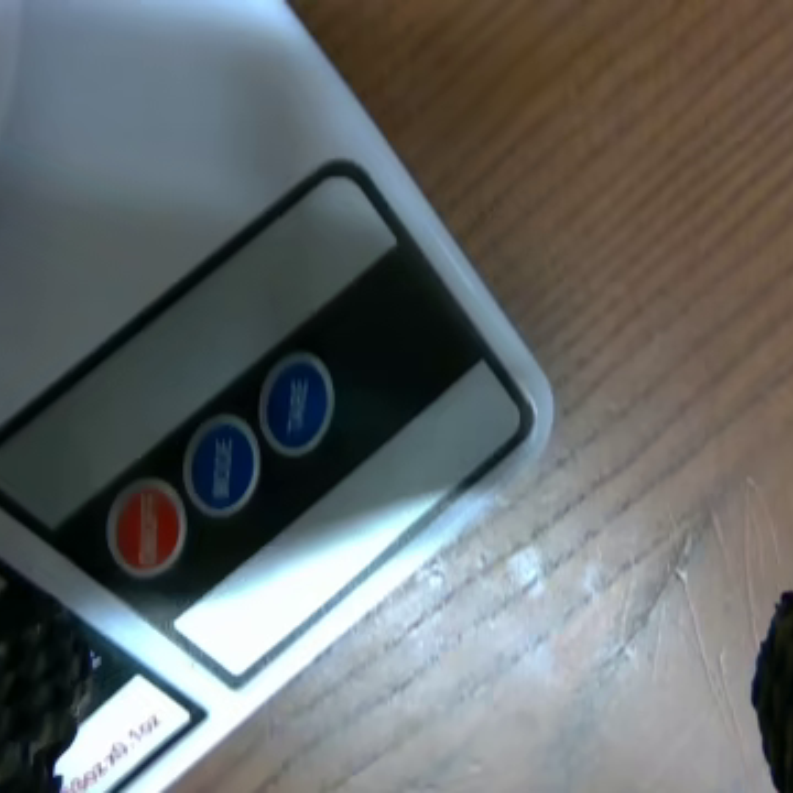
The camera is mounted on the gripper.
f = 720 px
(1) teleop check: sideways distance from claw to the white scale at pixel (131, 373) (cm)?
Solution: left by 4.0
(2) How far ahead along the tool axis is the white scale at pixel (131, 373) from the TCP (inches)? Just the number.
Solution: 0.7
